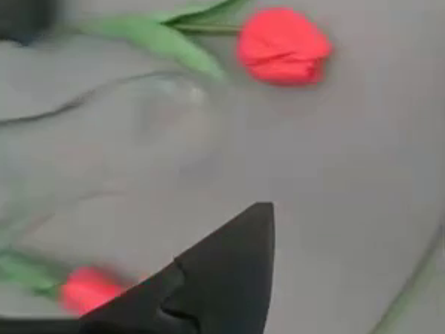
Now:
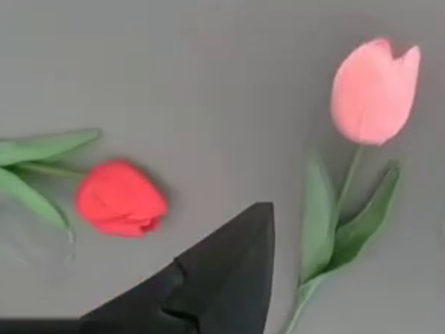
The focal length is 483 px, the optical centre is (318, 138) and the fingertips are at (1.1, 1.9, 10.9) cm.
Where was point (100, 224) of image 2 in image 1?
[260, 65]
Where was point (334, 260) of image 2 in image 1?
out of view
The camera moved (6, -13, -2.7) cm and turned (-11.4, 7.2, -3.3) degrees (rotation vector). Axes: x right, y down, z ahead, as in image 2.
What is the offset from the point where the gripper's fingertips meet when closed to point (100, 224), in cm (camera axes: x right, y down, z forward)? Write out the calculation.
In image 1: (260, 65)
Lens distortion: small
With the camera's turn undone = (260, 65) rotated by (11.4, -7.2, 3.3) degrees = (200, -46)
Disparity in y = -46 - 224 = -270 px
Pixels from centre = -46 - 138 = -184 px
Depth = (focal length * move down - pixels from centre * move ahead) / disparity = (483 * (-13) - (-184) * (-2.7)) / (-270) = (-6279 - 496.8) / (-270) = -6775.8 / (-270) = 25.1 cm
Right of the camera = (x - centre x) * depth / focal length = (100 - 318) * 25.1 / 483 = -11.3 cm
Down from the camera = (y - centre y) * depth / focal length = (224 - 138) * 25.1 / 483 = 4.5 cm
From the fingertips = (right, down, depth) - fingertips = (-11.3, 4.5, 25.1) - (1.1, 1.9, 10.9) = (-12.4, 2.6, 14.2) cm
If I closed now, would that point be between the fingertips? no
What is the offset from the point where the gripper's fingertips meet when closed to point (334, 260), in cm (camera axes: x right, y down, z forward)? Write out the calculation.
In image 1: out of view, so can't triangulate
Estimated depth ≈ 25.9 cm
Right of the camera = (x - centre x) * depth / focal length = (334 - 318) * 25.9 / 483 = 0.9 cm
Down from the camera = (y - centre y) * depth / focal length = (260 - 138) * 25.9 / 483 = 6.5 cm
From the fingertips = (right, down, depth) - fingertips = (0.9, 6.5, 25.9) - (1.1, 1.9, 10.9) = (-0.2, 4.6, 15.0) cm
If I closed now, would that point be between the fingertips? no
